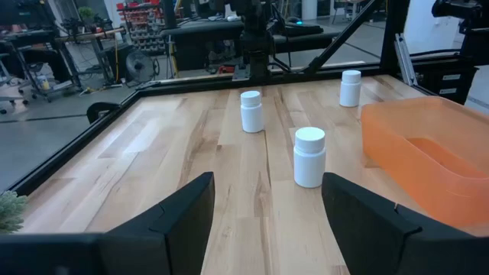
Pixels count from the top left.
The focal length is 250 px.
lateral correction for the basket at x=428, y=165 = right
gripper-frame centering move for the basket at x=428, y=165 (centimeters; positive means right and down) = (18, 5)
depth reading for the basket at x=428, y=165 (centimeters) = 25
